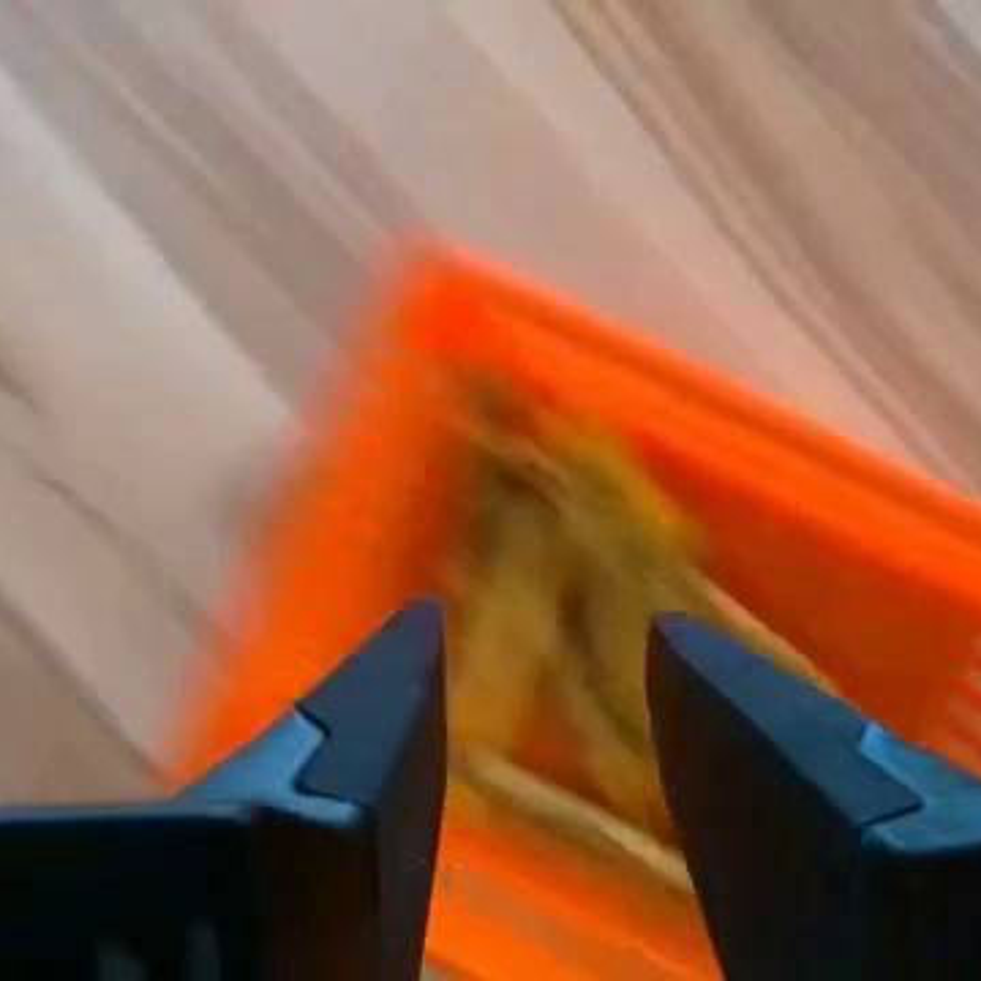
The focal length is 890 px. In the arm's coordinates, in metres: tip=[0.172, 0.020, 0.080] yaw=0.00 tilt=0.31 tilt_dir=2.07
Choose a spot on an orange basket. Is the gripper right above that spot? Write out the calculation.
Orange basket: pixel (549, 570)
Going straight down, the gripper lands at: (593, 547)
Offset right in the picture ≈ -0.009 m
Offset up in the picture ≈ -0.005 m
Picture right, in the arm's axes = (cos(yaw), sin(yaw)) = (cos(0.00), sin(0.00)) = (1.000, 0.000)
Picture up, in the arm's axes = (-sin(yaw), cos(yaw)) = (0.000, 1.000)
Move = offset right × picture right + offset up × picture up = -0.009 × (1.000, 0.000) + (-0.005) × (0.000, 1.000) = (-0.009, -0.005) m
Goal = tip + move = (0.172, 0.020) + (-0.009, -0.005) = (0.163, 0.015) m
Distance to move = √((-0.009)² + (-0.005)²) = 0.010 m
Lined up (within 0.02 m)? 0.010 < 0.02, so yes
